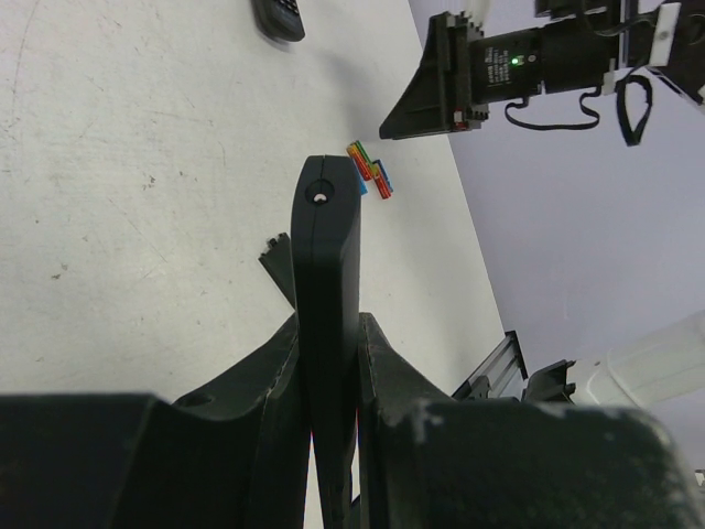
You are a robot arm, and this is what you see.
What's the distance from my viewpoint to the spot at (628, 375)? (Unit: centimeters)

43.1

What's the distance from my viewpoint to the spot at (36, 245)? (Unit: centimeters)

20.9

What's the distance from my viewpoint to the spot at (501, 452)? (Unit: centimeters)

3.1

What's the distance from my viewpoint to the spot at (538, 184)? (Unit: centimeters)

74.8

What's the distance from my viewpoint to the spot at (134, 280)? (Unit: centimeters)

24.5

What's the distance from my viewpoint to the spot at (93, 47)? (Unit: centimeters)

25.8

